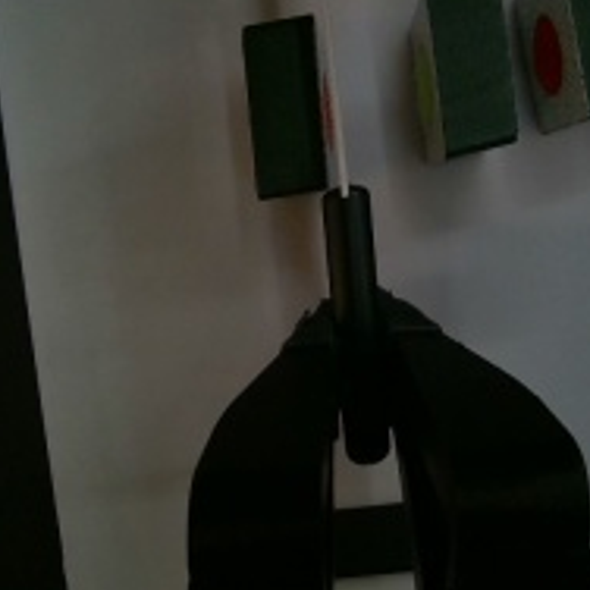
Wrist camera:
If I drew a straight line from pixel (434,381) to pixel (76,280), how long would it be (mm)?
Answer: 145 mm
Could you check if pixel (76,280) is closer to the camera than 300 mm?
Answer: Yes
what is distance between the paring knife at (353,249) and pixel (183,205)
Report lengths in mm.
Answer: 86 mm
